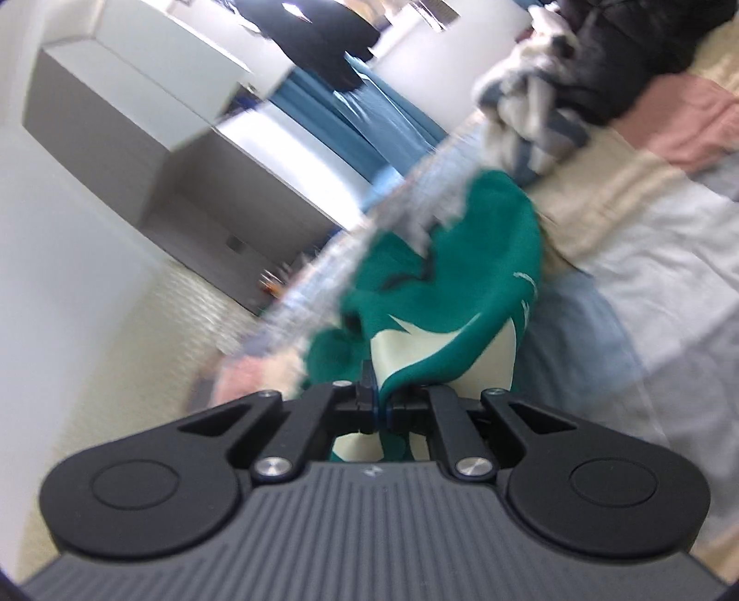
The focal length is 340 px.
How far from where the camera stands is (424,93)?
2.022 meters

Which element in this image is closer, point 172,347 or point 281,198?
point 172,347

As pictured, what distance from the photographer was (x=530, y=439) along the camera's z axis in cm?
6.3

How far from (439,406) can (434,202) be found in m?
0.683

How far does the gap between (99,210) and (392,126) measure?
1586 millimetres

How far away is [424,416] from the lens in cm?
9.3

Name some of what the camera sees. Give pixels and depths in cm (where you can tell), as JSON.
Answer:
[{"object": "sweatshirt", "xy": [462, 278]}, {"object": "white cupboard", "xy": [139, 116], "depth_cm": 108.5}]

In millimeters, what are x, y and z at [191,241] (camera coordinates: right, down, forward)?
(-969, -255, 1602)

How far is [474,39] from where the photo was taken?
1756mm

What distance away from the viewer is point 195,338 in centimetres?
132.2

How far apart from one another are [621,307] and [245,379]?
3.196 feet

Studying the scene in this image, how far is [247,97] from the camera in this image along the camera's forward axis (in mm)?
1881

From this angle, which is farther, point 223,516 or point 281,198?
point 281,198

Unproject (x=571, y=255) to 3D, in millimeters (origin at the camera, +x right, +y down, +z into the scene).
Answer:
(213, -38, 329)

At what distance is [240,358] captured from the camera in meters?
1.041

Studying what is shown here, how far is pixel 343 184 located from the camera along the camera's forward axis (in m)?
2.064

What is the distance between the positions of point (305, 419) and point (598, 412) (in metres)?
0.250
